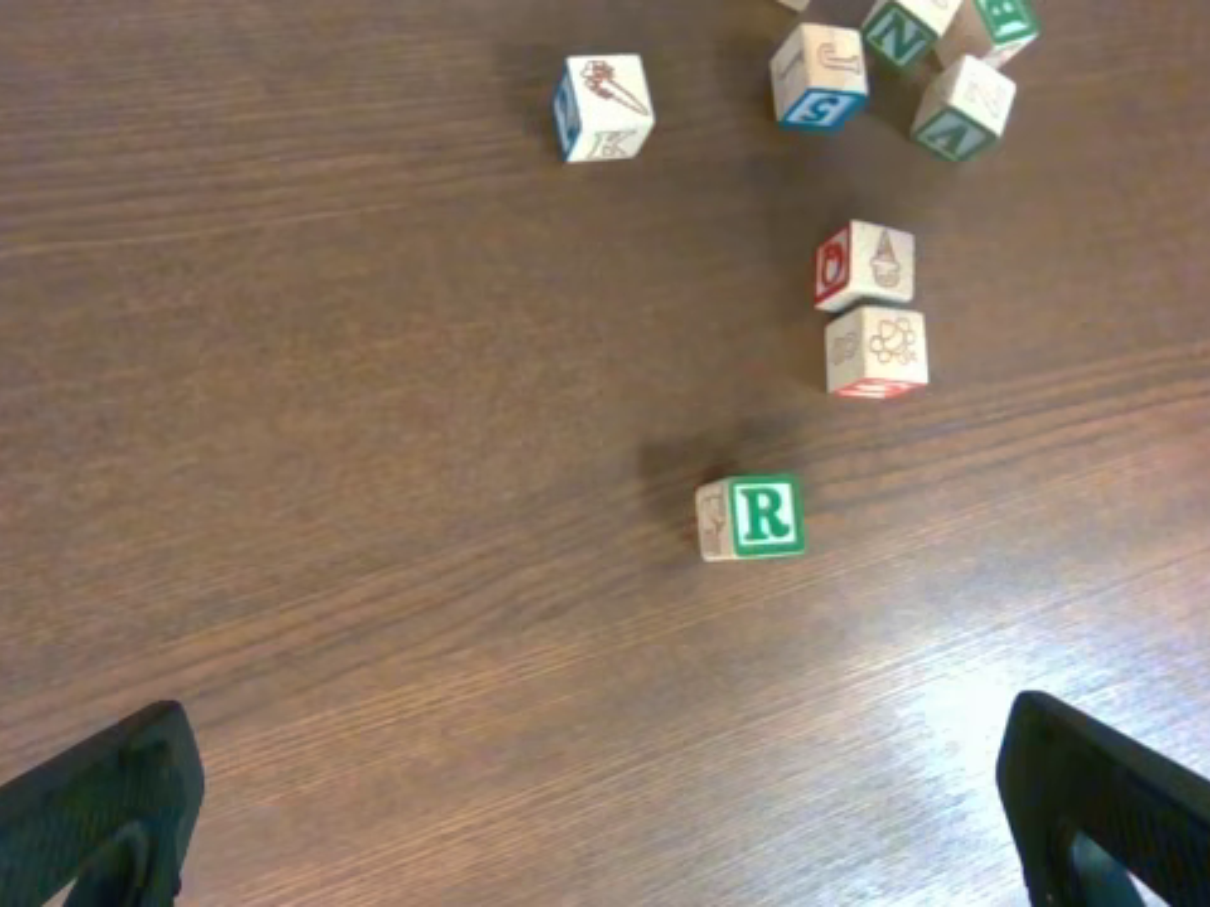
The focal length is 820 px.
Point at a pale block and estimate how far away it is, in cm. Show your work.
Location: (606, 122)
Endpoints: (600, 57), (606, 160)
Apparent span = √((606 − 600)² + (160 − 57)²) = 103 px
Real span ≈ 3.9 cm
Distance = focal length × real span / apparent span = 820 × 3.9 / 103 = 31.0 cm
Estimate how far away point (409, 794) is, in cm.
28.5
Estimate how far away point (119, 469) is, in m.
0.277
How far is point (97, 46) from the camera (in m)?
0.297
